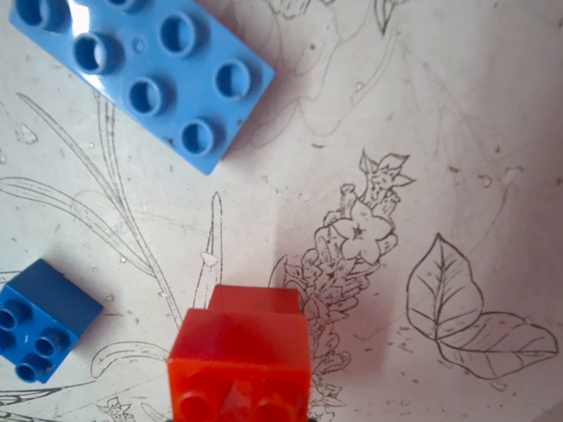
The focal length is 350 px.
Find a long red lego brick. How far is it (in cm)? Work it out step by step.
Pixel: (238, 370)
Edge pixels: (173, 421), (307, 421)
Apparent size = 307 - 173 = 134 px
Physical size: about 3.1 cm
Depth = focal length * physical size / apparent size = 350 * 3.1 / 134 = 8.1 cm
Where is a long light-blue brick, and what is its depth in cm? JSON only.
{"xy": [138, 49], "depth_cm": 8.8}
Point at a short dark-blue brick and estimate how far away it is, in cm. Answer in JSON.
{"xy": [38, 319], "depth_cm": 12.7}
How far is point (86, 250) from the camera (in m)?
0.135
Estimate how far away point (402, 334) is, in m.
0.133
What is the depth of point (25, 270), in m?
0.132
